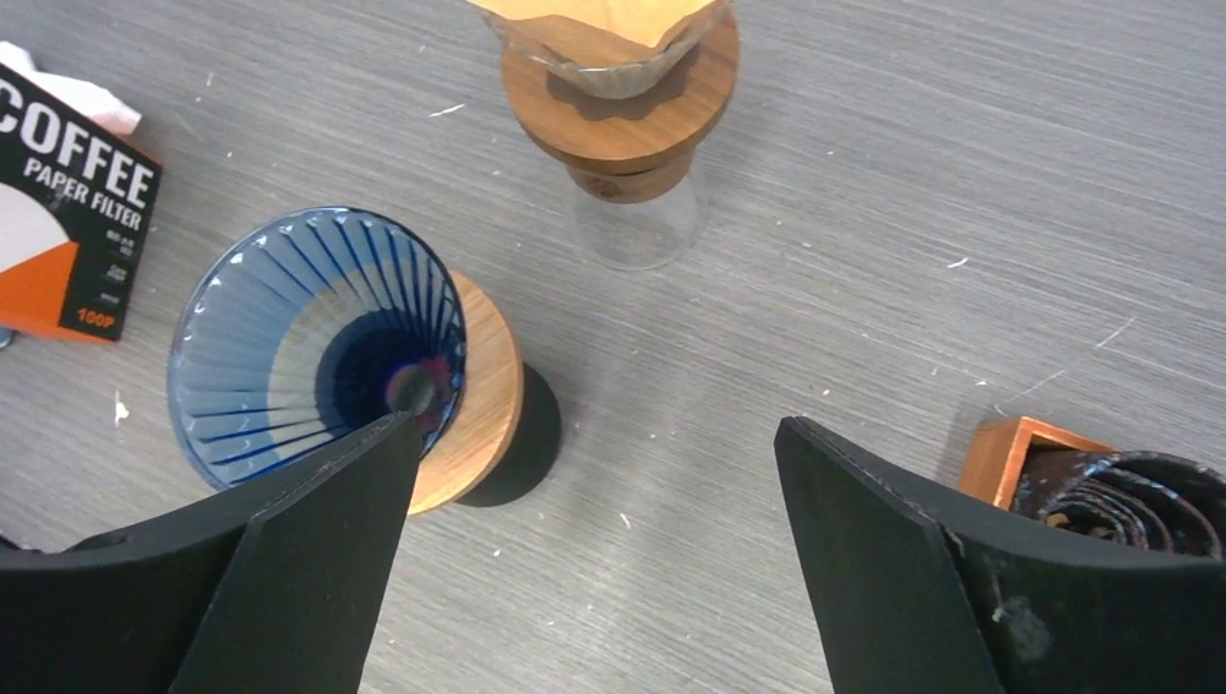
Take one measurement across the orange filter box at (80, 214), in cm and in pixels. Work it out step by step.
Real span ~ 13.6 cm
Edge pixels: (80, 114), (80, 339)
Apparent span = 339 - 114 = 225 px
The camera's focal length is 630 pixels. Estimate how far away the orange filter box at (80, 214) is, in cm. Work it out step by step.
Depth = focal length * real span / apparent span = 630 * 13.6 / 225 = 38.1 cm
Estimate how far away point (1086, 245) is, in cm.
36.3
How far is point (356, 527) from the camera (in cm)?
11.6
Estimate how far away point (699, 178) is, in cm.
39.6
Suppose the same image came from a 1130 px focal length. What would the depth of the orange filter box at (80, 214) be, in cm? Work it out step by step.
Depth = focal length * real span / apparent span = 1130 * 13.6 / 225 = 68.3 cm
